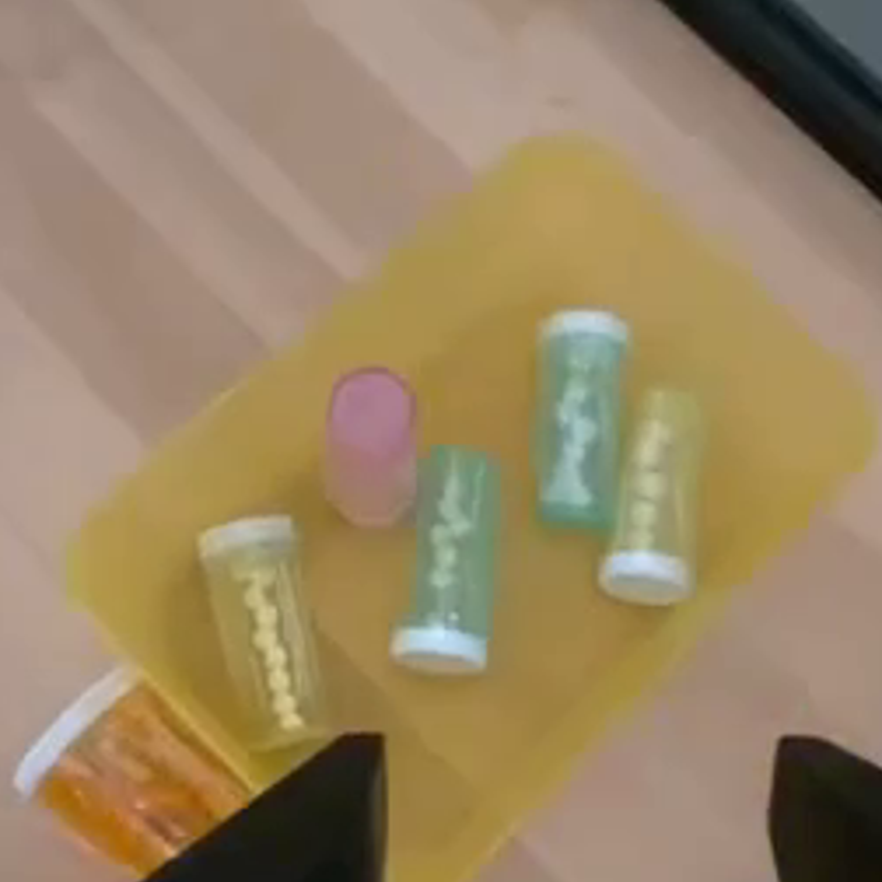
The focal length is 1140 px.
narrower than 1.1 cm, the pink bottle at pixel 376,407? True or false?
False.
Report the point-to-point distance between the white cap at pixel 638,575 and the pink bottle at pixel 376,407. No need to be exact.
About 9 cm.
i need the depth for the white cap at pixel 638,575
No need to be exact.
About 33 cm.
